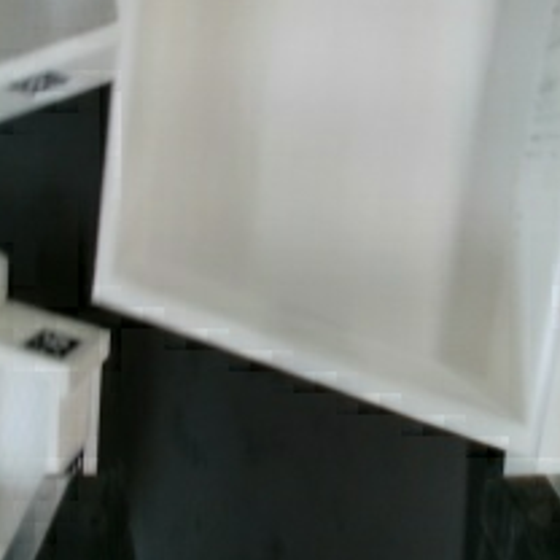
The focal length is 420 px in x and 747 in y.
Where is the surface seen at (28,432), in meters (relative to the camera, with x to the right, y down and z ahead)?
(-0.143, 0.049, 0.241)

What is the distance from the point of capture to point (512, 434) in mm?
110

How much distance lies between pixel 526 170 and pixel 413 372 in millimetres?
47

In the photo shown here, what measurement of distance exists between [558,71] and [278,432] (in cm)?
16.2

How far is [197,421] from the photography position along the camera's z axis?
0.237m

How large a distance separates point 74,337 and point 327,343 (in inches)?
6.09

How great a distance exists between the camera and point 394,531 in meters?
0.237

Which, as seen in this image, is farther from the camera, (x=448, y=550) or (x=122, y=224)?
(x=448, y=550)

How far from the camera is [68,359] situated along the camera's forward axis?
0.655 feet

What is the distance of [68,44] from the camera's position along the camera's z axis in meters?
0.193

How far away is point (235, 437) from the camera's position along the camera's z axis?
0.237 meters

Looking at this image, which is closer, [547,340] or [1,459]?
[547,340]

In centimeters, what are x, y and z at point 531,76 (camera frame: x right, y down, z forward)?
(7.4, -3.4, 12.6)

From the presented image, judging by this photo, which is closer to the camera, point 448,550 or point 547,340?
point 547,340

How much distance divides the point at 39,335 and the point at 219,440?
0.096m

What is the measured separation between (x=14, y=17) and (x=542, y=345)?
25.1cm

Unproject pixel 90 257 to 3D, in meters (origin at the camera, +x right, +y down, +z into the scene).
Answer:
(-0.104, -0.007, 0.232)

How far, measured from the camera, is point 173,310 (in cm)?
10.9

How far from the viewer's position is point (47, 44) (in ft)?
0.730

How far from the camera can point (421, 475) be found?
23.3 centimetres

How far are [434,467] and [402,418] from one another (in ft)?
0.075
